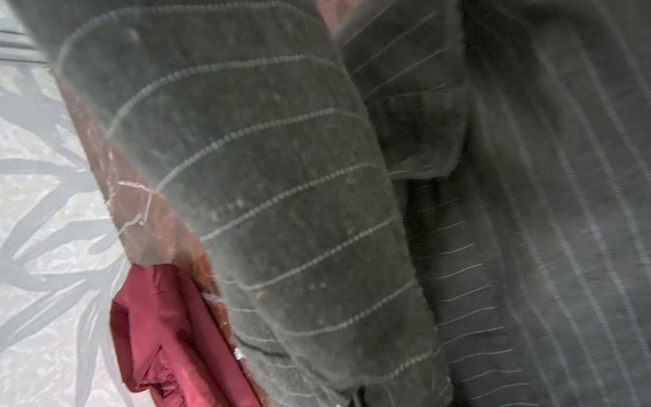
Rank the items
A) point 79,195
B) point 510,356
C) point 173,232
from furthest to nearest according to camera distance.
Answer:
point 79,195
point 173,232
point 510,356

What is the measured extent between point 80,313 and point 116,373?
100 mm

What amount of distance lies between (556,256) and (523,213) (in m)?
0.02

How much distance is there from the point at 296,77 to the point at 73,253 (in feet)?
2.11

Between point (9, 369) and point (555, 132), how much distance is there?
67.1cm

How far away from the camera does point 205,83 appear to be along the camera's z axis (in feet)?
0.21

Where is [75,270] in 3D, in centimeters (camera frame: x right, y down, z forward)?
(-36.8, 9.9, 58.6)

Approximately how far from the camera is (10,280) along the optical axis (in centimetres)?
54.2

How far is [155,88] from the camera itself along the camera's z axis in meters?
0.06

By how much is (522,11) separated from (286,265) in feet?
0.39

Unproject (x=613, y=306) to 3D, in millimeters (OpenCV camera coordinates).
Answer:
(115, 38, 115)

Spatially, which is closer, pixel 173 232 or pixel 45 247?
pixel 173 232

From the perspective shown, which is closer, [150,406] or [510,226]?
[510,226]

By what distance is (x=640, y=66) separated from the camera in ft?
0.31

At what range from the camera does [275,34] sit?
0.07 m

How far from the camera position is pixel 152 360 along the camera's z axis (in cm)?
42.9

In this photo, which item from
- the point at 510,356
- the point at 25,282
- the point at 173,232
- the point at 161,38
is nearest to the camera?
the point at 161,38

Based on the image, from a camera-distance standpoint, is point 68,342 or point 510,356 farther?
point 68,342

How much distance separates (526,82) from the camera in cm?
11.7

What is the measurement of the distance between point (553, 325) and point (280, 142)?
14.6 cm

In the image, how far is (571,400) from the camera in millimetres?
142

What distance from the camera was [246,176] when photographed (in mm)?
65

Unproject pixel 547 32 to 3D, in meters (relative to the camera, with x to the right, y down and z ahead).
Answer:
(0.077, -0.055, 0.109)
